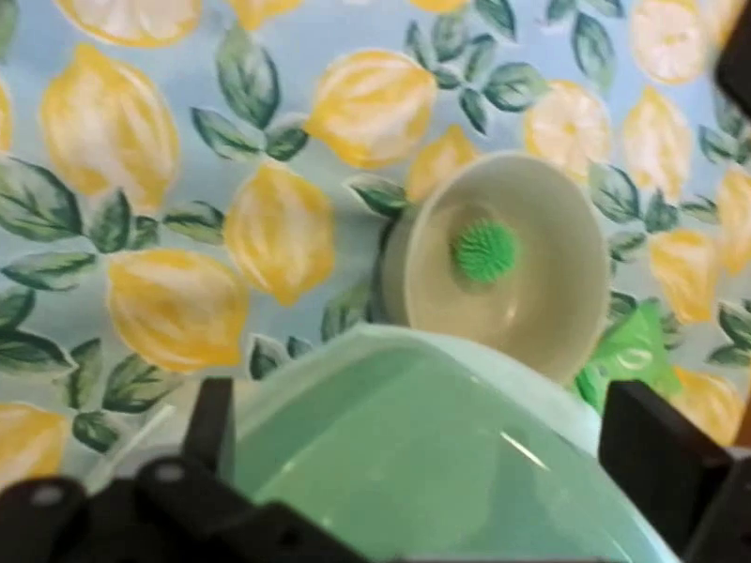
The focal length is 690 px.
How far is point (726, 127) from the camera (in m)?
0.552
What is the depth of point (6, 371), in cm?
35.2
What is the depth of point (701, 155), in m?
0.542
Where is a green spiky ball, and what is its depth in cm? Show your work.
Location: (485, 252)
Endpoints: (462, 274), (508, 228)
Size in pixels = sqrt((508 - 462)**2 + (274 - 228)**2) = 65 px
Actual size ~ 4.1 cm
Distance from the camera = focal length * actual size / size in pixels = 690 * 4.1 / 65 = 43.5 cm
